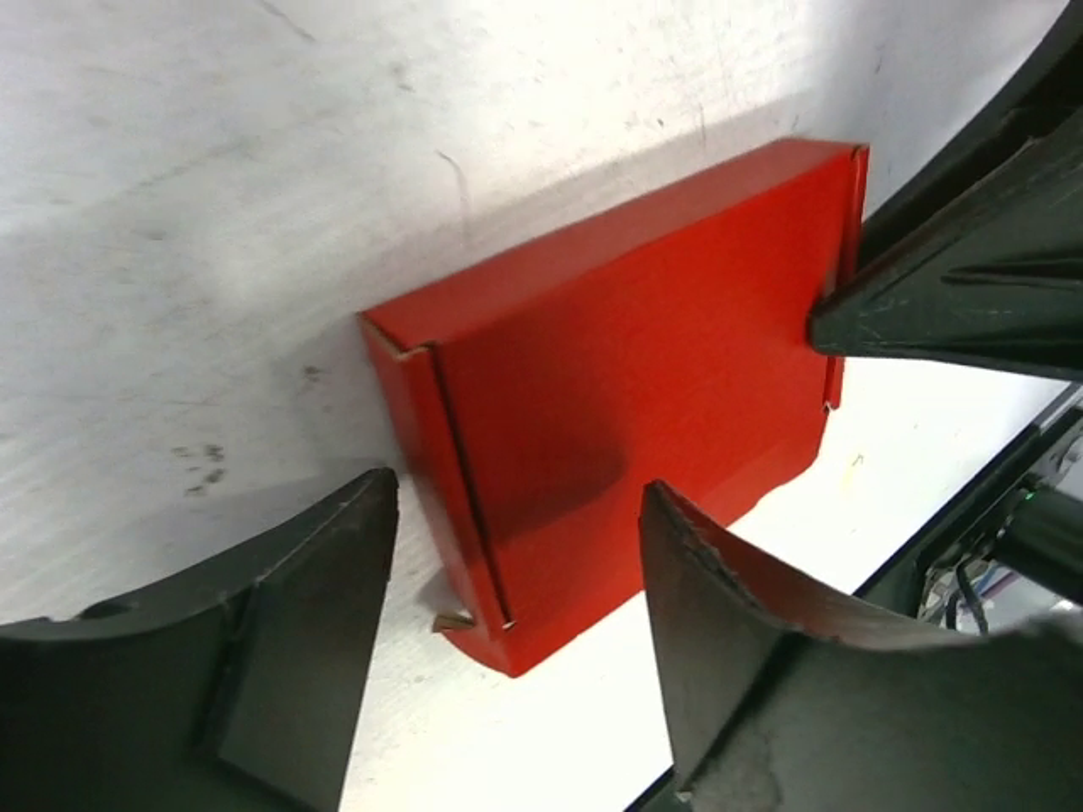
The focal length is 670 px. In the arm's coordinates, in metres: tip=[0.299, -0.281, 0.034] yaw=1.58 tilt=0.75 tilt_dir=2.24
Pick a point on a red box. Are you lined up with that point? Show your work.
Red box: pixel (626, 351)
Spot straight below the gripper: (515, 490)
Offset right in the image ≈ 0.021 m
Offset up in the image ≈ 0.032 m
Image right, in the arm's axes = (cos(yaw), sin(yaw)) = (cos(1.58), sin(1.58)) = (-0.009, 1.000)
Image up, in the arm's axes = (-sin(yaw), cos(yaw)) = (-1.000, -0.009)
Move = offset right × image right + offset up × image up = 0.021 × (-0.009, 1.000) + 0.032 × (-1.000, -0.009) = (-0.032, 0.021) m
Target = tip + move = (0.299, -0.281) + (-0.032, 0.021) = (0.267, -0.260) m
Length of the move = √((-0.032)² + 0.021²) = 0.038 m
Lined up (within 0.02 m)? 0.038 ≥ 0.02, so no
